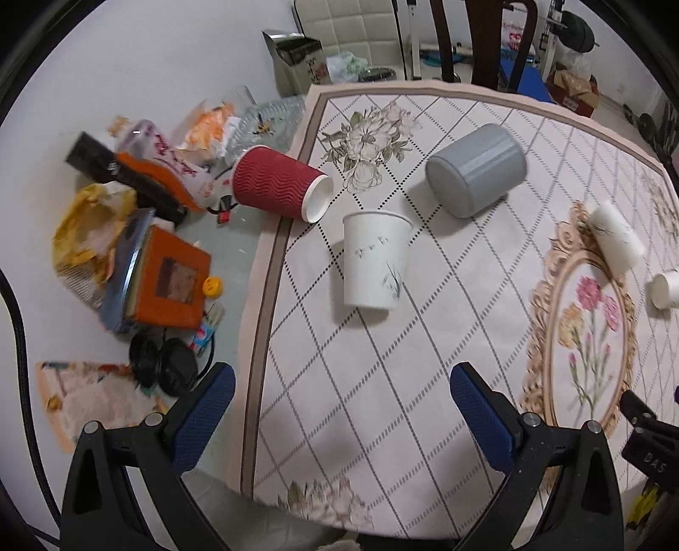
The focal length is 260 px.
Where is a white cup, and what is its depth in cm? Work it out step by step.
Pixel: (376, 236)
Endpoints: (368, 308), (379, 210)
Span in pixels = sqrt((379 - 368)**2 + (308 - 210)**2) = 99 px
Physical span ~ 8.9 cm
Depth = focal length * physical span / span in pixels = 260 * 8.9 / 99 = 23.4 cm
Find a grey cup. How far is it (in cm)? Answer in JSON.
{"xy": [477, 169], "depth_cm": 21.2}
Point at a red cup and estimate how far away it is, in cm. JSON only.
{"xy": [270, 180], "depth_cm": 27.1}
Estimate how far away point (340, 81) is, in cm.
73.9
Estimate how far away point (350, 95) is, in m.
0.37
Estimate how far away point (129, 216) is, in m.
0.26
